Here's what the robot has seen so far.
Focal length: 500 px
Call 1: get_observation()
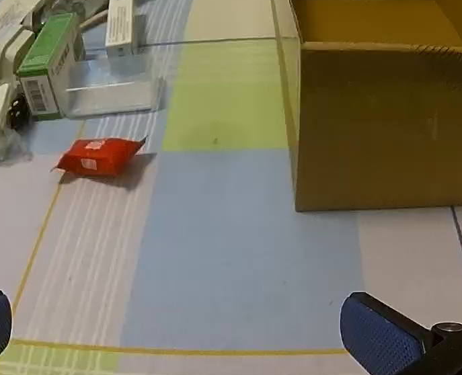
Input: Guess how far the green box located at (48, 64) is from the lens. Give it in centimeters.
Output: Approximately 41.2 cm
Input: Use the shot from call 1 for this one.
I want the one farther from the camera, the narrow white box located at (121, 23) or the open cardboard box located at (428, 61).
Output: The narrow white box
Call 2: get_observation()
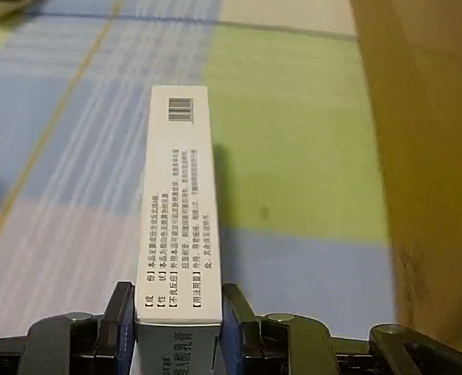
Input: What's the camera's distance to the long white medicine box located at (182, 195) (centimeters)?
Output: Approximately 15.4 cm
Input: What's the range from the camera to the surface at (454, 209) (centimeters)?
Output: Approximately 15.1 cm
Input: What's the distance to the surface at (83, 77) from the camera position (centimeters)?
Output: Approximately 29.6 cm
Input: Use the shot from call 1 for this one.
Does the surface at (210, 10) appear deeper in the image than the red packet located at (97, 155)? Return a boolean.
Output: True
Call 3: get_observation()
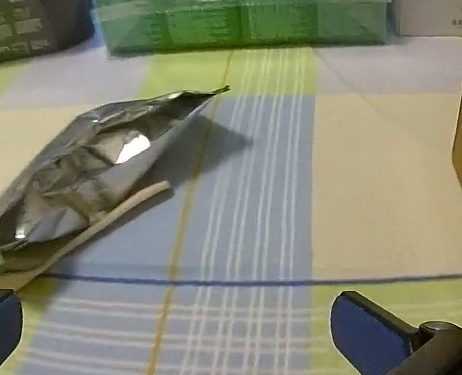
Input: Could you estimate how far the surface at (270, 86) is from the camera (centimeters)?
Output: Approximately 40.3 cm
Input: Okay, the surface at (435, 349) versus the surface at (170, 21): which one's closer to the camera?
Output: The surface at (435, 349)
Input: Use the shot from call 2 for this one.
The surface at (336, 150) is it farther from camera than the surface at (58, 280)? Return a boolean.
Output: True
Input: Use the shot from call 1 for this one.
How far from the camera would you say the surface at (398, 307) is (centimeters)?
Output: Approximately 29.7 cm
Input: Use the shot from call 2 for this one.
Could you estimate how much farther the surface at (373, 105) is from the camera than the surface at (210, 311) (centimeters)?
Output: Approximately 15.6 cm
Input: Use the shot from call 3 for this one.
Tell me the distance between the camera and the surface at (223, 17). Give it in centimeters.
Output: Approximately 42.8 cm
